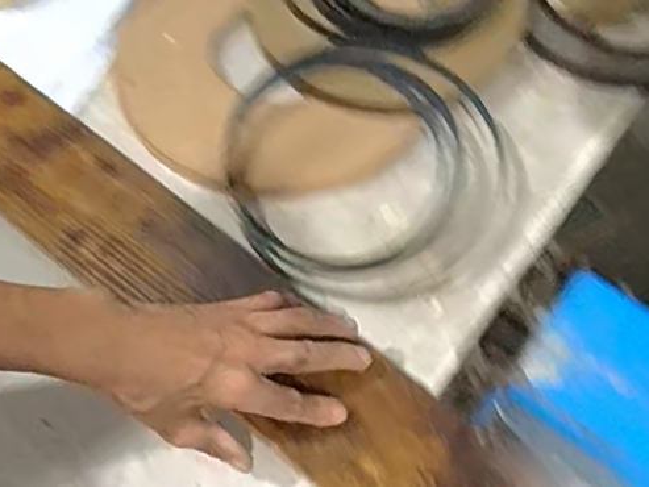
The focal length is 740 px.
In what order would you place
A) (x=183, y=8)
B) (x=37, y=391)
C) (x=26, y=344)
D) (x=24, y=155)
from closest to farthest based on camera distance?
(x=26, y=344)
(x=37, y=391)
(x=24, y=155)
(x=183, y=8)

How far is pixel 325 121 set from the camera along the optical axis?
65.3 centimetres

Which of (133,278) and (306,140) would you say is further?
(306,140)

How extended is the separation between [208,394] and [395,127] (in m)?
0.325

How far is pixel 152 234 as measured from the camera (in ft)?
1.902

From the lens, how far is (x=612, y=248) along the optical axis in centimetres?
176.5

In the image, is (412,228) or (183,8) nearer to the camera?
(412,228)

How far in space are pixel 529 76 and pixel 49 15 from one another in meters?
0.471

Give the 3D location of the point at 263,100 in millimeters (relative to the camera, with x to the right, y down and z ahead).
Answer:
(-53, -124, 645)

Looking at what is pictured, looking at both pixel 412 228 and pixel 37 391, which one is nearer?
pixel 37 391

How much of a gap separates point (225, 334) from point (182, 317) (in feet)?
0.095

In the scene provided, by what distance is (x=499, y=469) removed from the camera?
0.499 metres

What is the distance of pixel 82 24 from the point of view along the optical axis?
0.701 m

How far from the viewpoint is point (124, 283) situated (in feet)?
1.861

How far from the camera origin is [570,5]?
0.774 m

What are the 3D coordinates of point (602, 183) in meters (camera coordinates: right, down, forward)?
(0.664, -0.143, 1.763)

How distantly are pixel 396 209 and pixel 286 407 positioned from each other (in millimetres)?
230

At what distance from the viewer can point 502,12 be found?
0.703 meters

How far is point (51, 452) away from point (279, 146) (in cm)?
29.8

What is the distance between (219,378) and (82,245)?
0.205m

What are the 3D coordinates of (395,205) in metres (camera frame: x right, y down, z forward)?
(0.061, -0.032, 0.634)

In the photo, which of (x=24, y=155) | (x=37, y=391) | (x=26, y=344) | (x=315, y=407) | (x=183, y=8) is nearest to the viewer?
(x=26, y=344)

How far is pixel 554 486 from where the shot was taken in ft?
1.566
